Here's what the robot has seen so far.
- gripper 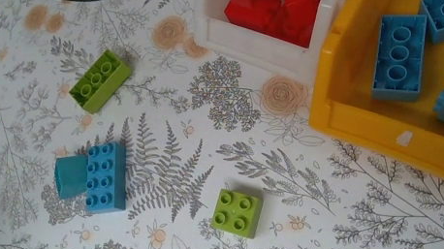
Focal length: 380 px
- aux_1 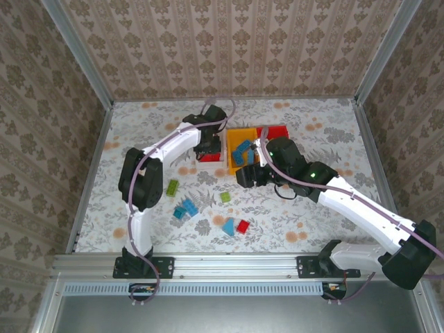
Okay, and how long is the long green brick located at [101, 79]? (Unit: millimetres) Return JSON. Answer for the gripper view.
{"estimate_mm": 64}
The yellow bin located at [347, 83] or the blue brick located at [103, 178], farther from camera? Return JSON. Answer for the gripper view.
{"estimate": "blue brick"}
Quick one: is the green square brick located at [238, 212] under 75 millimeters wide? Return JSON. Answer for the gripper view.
{"estimate": true}
